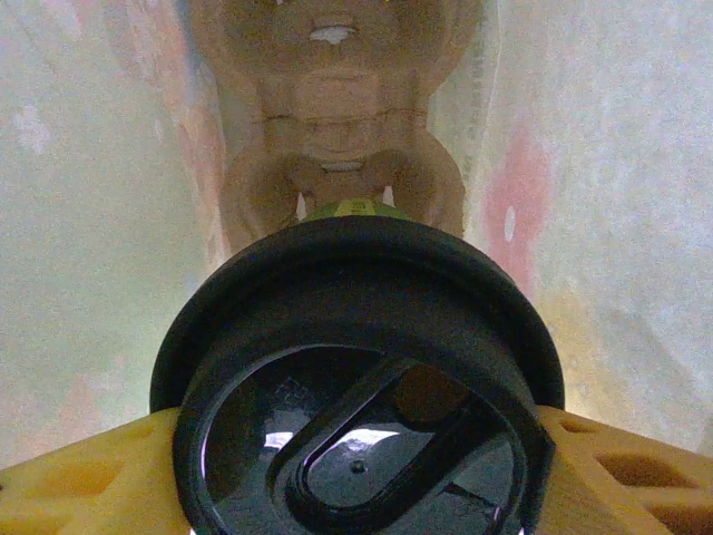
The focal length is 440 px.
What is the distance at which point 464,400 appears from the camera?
0.261ft

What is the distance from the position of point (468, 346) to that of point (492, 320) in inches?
0.74

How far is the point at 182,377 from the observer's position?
8.9 centimetres

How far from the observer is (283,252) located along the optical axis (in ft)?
0.26

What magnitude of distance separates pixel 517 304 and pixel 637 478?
0.112ft

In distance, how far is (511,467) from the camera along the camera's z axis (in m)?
0.08

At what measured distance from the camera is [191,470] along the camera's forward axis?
77mm

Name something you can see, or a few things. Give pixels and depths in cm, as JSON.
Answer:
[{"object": "takeout coffee", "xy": [357, 334], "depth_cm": 6.7}]

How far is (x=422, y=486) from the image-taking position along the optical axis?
0.08 m

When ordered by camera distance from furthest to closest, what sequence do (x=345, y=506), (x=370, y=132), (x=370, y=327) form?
(x=370, y=132)
(x=345, y=506)
(x=370, y=327)

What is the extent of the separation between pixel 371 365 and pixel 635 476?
4.7 centimetres

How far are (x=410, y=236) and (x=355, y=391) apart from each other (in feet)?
0.10

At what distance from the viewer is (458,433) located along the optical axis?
3.15 inches

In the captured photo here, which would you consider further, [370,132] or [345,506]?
[370,132]

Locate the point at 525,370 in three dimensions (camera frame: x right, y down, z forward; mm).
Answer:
(37, 22, 92)

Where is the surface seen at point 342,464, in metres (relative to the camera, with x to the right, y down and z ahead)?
(-0.002, 0.038, 0.085)

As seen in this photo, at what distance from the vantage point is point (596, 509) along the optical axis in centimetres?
6.2

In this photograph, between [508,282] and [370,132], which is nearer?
[508,282]
